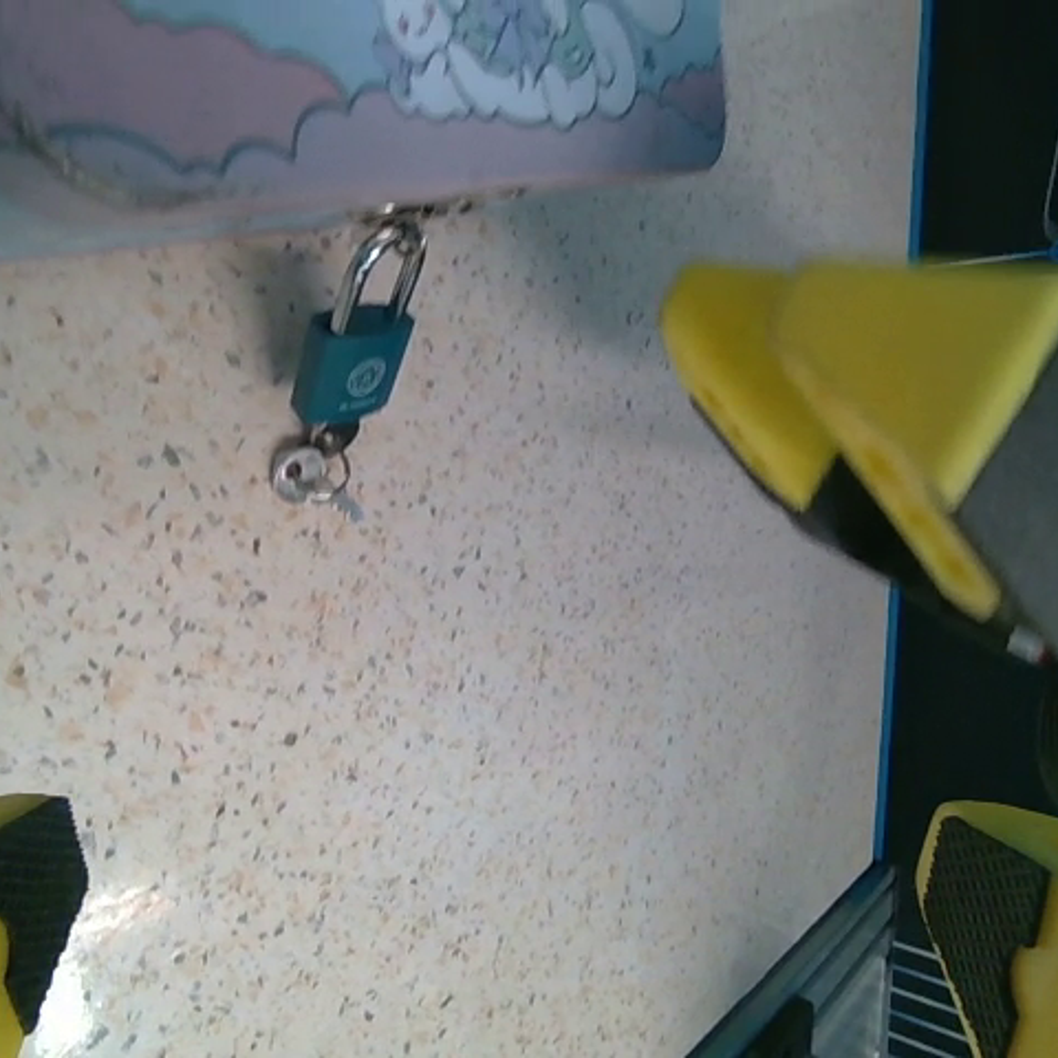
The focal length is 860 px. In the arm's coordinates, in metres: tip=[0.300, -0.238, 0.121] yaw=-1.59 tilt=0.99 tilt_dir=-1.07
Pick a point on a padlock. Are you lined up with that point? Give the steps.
Padlock: at (358, 342)
Spot straight below the gripper: (34, 695)
Error right in the picture ≈ 0.054 m
Error up in the picture ≈ 0.070 m
Picture right, in the arm's axes = (cos(yaw), sin(yaw)) = (cos(-1.59), sin(-1.59)) = (-0.019, -1.000)
Picture up, in the arm's axes = (-sin(yaw), cos(yaw)) = (1.000, -0.019)
Move = error right * picture right + error up * picture up = 0.054 * (-0.019, -1.000) + 0.070 * (1.000, -0.019) = (0.069, -0.055) m
New position = tip + move = (0.300, -0.238) + (0.069, -0.055) = (0.369, -0.293) m
Length of the move = sqrt(0.069^2 + (-0.055)^2) = 0.088 m
Lined up (within 0.02 m)? 0.088 >= 0.02, so no
